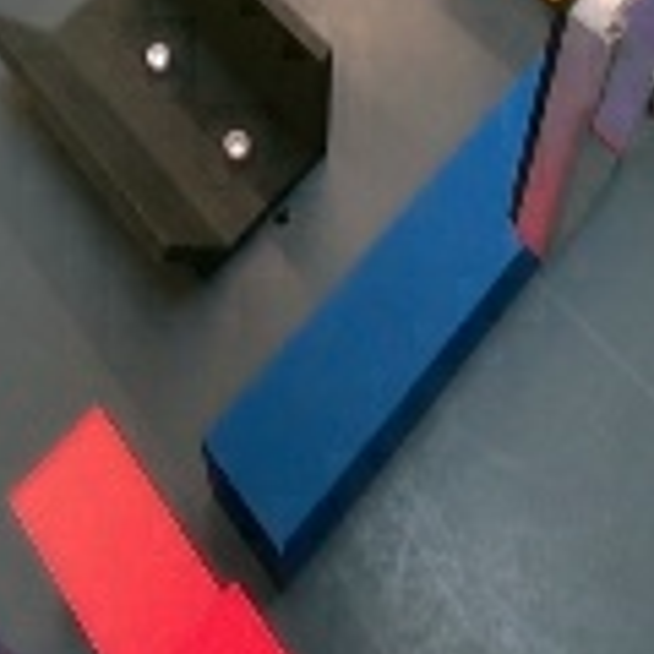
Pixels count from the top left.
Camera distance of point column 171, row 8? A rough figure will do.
37 centimetres.
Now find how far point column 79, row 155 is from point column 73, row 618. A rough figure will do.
12 centimetres.
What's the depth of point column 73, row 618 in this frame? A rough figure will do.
29 centimetres.
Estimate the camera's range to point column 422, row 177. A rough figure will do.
35 centimetres.
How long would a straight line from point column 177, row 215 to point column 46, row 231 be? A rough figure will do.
6 centimetres.
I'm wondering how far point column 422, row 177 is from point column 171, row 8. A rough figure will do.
13 centimetres.
